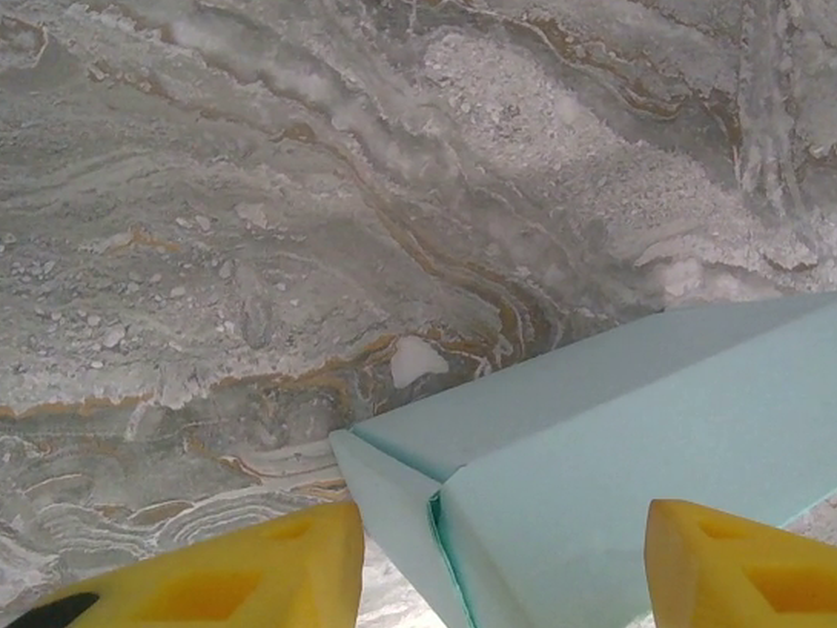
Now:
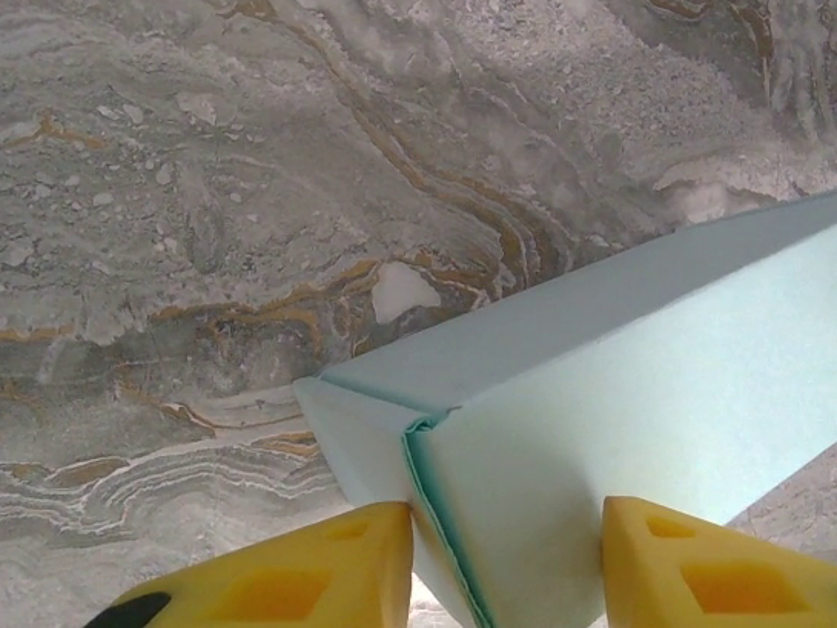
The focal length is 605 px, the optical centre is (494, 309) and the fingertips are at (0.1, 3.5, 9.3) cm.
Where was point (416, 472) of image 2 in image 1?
[434, 520]
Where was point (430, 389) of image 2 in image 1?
[441, 449]
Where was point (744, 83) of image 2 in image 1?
[716, 169]
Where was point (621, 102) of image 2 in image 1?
[605, 192]
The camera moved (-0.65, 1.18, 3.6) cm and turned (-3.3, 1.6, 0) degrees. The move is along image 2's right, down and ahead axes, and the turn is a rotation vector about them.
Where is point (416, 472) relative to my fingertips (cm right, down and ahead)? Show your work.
Same point in image 1: (434, 520)
Lens distortion: small
Without the rotation = (434, 520) rotated by (3.3, -1.6, 0) degrees = (418, 482)
Disparity in y = 482 - 472 = 10 px
Pixels from centre = 482 - 309 = 173 px
Depth = (focal length × move down - pixels from centre × move ahead) / disparity = (605 × 1.18 - 173 × 3.6) / 10 = (713.9 - 622.8) / 10 = 91.1 / 10 = 9.1 cm
Right of the camera = (x - centre x) × depth / focal length = (416 - 494) × 9.1 / 605 = -1.2 cm
Down from the camera = (y - centre y) × depth / focal length = (472 - 309) × 9.1 / 605 = 2.5 cm
From the fingertips = (right, down, depth) - fingertips = (-1.2, 2.5, 9.1) - (0.1, 3.5, 9.3) = (-1.3, -1.0, -0.2) cm
Would closing now pinch that exact spot? maybe
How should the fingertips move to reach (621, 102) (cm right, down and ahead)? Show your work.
Same point in image 1: (605, 192)
Lens distortion: small
Without the rotation = (605, 192) rotated by (3.3, -1.6, 0) degrees = (589, 156)
Disparity in y = 156 - 102 = 54 px
Pixels from centre = 156 - 309 = -153 px
Depth = (focal length × move down - pixels from centre × move ahead) / disparity = (605 × 1.18 - (-153) × 3.6) / 54 = (713.9 - (-550.8)) / 54 = 1264.7 / 54 = 23.4 cm
Right of the camera = (x - centre x) × depth / focal length = (621 - 494) × 23.4 / 605 = 4.9 cm
Down from the camera = (y - centre y) × depth / focal length = (102 - 309) × 23.4 / 605 = -8.0 cm
From the fingertips = (right, down, depth) - fingertips = (4.9, -8.0, 23.4) - (0.1, 3.5, 9.3) = (4.8, -11.5, 14.1) cm
Would closing now pinch that exact spot? no
